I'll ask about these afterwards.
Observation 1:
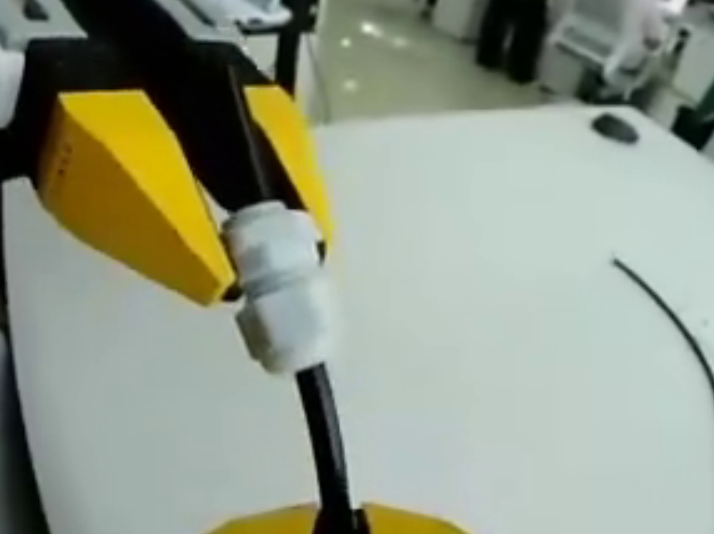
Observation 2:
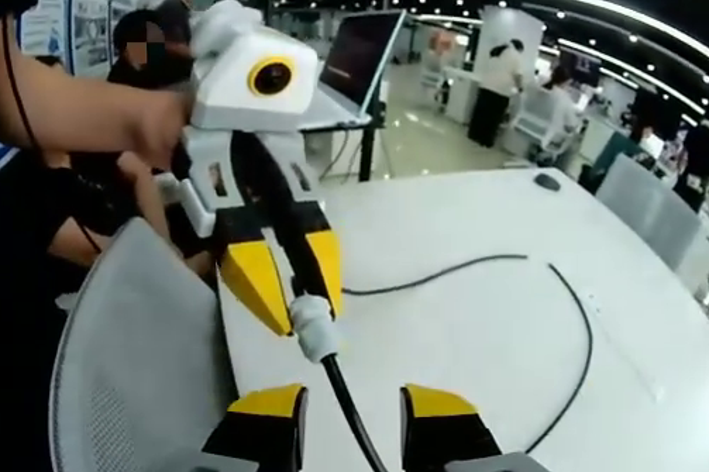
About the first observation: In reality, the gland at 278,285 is 1.6 cm wide.
